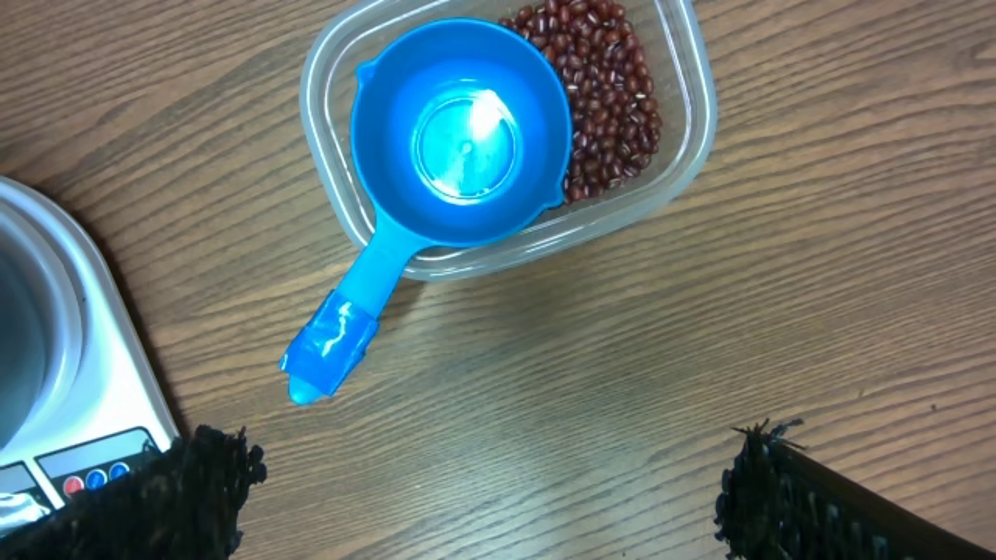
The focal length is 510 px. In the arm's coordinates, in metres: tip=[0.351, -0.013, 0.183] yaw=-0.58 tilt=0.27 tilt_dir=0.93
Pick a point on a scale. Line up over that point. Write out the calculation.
Scale: at (94, 358)
Spot straight below the gripper: (490, 287)
Gap right in the picture ≈ -0.211 m
Gap up in the picture ≈ -0.035 m
Picture right, in the arm's axes = (cos(yaw), sin(yaw)) = (cos(-0.58), sin(-0.58)) = (0.836, -0.548)
Picture up, in the arm's axes = (-sin(yaw), cos(yaw)) = (0.548, 0.836)
Move = gap right × picture right + gap up × picture up = -0.211 × (0.836, -0.548) + (-0.035) × (0.548, 0.836) = (-0.196, 0.086) m
Target = tip + move = (0.351, -0.013) + (-0.196, 0.086) = (0.155, 0.073) m
Distance to move = √((-0.196)² + 0.086²) = 0.214 m
Lined up already (within 0.02 m)? 0.214 ≥ 0.02, so no
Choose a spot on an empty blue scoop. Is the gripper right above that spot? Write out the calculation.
Empty blue scoop: at (459, 133)
Spot straight below the gripper: (490, 287)
Gap right in the picture ≈ -0.013 m
Gap up in the picture ≈ 0.078 m
Picture right, in the arm's axes = (cos(yaw), sin(yaw)) = (cos(-0.58), sin(-0.58)) = (0.836, -0.548)
Picture up, in the arm's axes = (-sin(yaw), cos(yaw)) = (0.548, 0.836)
Move = gap right × picture right + gap up × picture up = -0.013 × (0.836, -0.548) + 0.078 × (0.548, 0.836) = (0.032, 0.072) m
Target = tip + move = (0.351, -0.013) + (0.032, 0.072) = (0.383, 0.059) m
Distance to move = √(0.032² + 0.072²) = 0.079 m
Lined up (within 0.02 m)? 0.079 ≥ 0.02, so no
